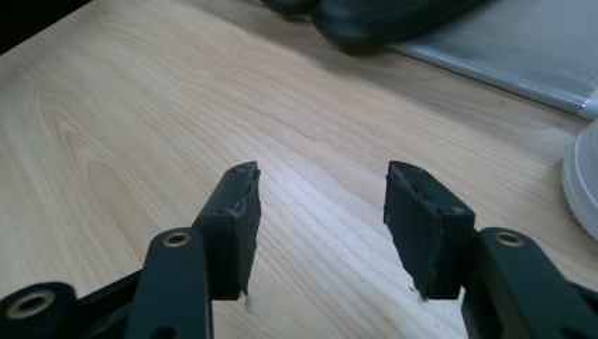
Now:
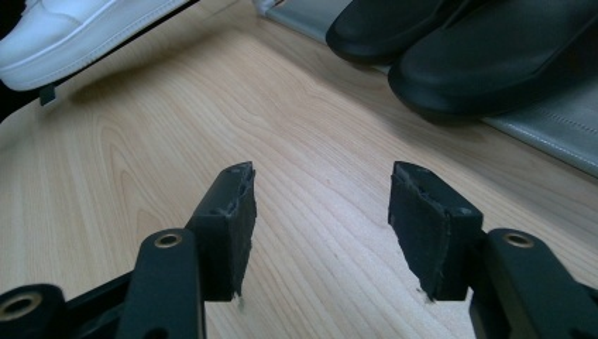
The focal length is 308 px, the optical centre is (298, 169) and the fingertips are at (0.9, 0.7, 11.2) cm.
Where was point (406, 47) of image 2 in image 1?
out of view
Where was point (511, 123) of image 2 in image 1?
[414, 47]
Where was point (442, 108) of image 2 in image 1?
[359, 35]
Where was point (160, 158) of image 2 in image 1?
[106, 117]
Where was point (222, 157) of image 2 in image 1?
[169, 107]
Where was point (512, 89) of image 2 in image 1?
[409, 14]
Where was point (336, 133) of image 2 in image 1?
[272, 74]
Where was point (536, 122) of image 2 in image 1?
[433, 44]
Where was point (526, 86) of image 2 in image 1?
[420, 12]
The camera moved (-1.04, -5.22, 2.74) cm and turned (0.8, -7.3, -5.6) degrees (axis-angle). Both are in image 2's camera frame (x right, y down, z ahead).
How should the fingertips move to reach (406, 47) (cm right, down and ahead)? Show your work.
Same point in image 1: out of view, so can't triangulate
Estimated depth ≈ 24.2 cm
Right of the camera = (x − centre x) × depth / focal length = (406 − 298) × 24.2 / 308 = 8.5 cm
Down from the camera = (y − centre y) × depth / focal length = (47 − 169) × 24.2 / 308 = -9.6 cm
Offset = (right, down, depth) − fingertips = (8.5, -9.6, 24.2) − (0.9, 0.7, 11.2) = (7.6, -10.3, 13.0) cm
Between the fingers? no
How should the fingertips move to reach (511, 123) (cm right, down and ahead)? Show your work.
Same point in image 1: (414, 47)
Lens distortion: small
Without the rotation = (414, 47) rotated by (-0.8, 7.3, 5.6) degrees = (473, 59)
Shift in y = 59 − 123 = -64 px
Pixels from centre = 59 − 169 = -110 px
Depth = (focal length × move down − pixels from centre × move ahead) / shift = (308 × (-5.22) − (-110) × 2.74) / (-64) = (-1607.76 − (-301.4)) / (-64) = -1306.36 / (-64) = 20.4 cm
Right of the camera ≈ 14.3 cm
Down from the camera ≈ -3.1 cm
Offset = (right, down, depth) − fingertips = (14.3, -3.1, 20.4) − (0.9, 0.7, 11.2) = (13.4, -3.8, 9.2) cm
Between the fingers? no
